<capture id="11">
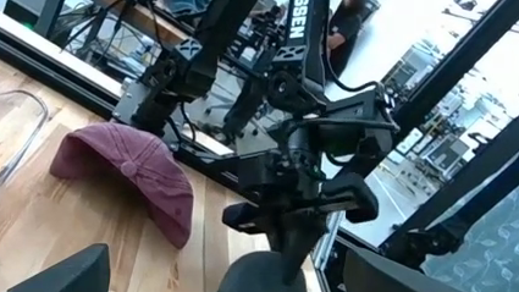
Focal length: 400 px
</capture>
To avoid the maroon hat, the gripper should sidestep right.
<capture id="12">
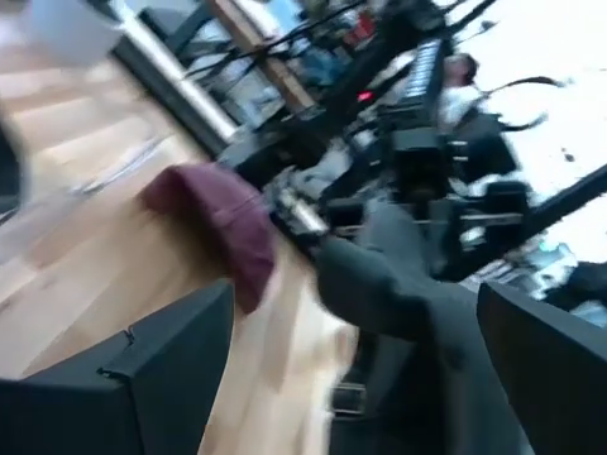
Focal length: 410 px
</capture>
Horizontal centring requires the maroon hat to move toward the right.
